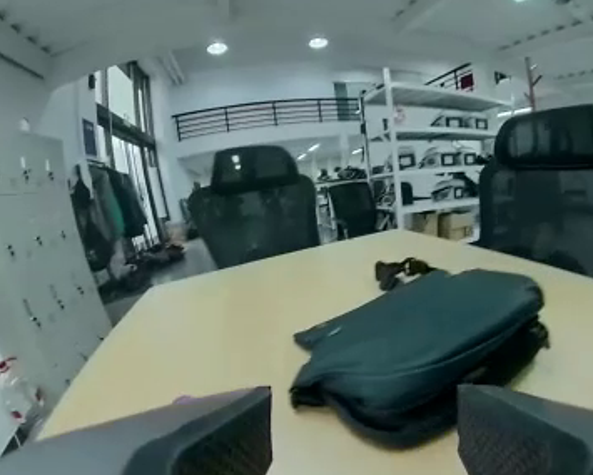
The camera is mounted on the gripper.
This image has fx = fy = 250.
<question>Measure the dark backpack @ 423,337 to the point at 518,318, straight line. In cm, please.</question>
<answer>10.2</answer>
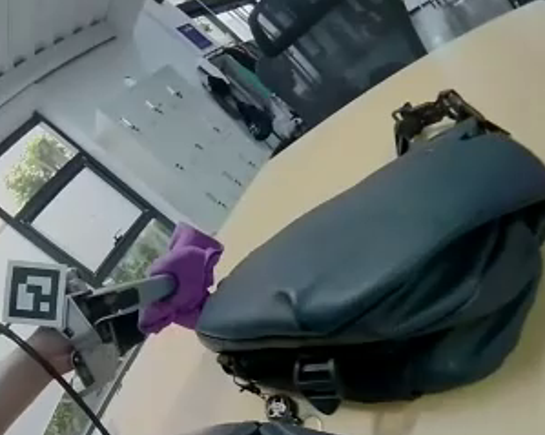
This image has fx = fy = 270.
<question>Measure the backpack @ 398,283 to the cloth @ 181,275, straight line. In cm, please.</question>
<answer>27.5</answer>
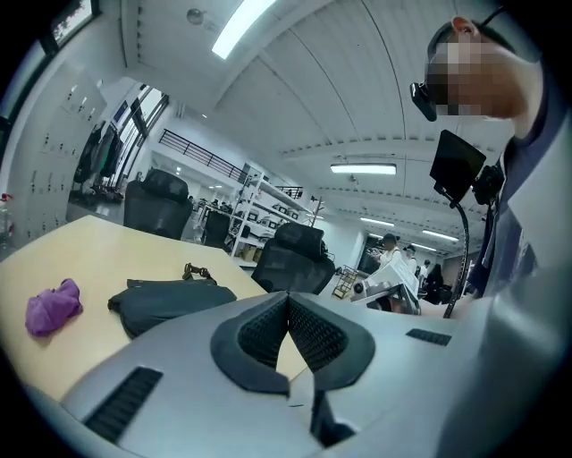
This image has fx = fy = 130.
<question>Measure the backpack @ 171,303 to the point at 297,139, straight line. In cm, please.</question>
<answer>294.4</answer>
